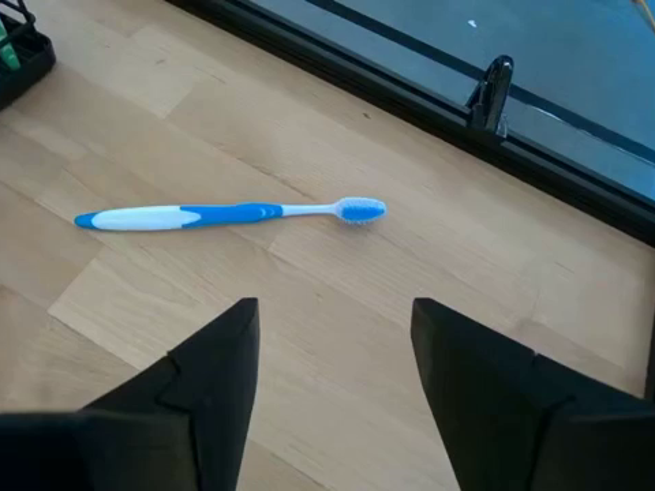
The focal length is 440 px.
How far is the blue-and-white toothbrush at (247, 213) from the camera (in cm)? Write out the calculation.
Actual span ≈ 18.2 cm
Opposite edges: (74, 221), (386, 208)
Span in the image = sqrt((386 - 74)^2 + (221 - 208)^2) = 312 px
Distance from the camera = focal length * actual span / span in the image = 440 * 18.2 / 312 = 25.7 cm
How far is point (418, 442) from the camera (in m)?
0.225
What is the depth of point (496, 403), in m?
0.070
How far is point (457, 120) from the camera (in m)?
0.309
